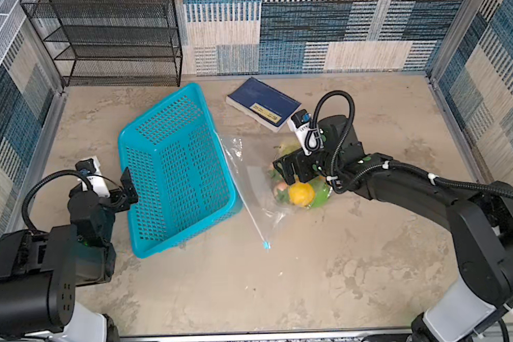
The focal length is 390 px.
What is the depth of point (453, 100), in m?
1.183
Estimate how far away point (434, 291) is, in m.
0.829
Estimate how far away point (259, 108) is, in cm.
113.3
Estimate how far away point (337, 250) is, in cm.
88.3
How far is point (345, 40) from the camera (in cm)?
118.1
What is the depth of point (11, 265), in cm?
48.1
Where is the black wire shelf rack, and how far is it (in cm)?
(99, 28), 111.8 cm
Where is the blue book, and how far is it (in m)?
(263, 103), 1.145 m
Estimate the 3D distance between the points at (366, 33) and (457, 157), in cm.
42.3
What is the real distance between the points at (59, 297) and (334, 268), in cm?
60.3
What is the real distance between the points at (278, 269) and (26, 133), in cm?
76.2
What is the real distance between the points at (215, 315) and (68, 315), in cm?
40.2
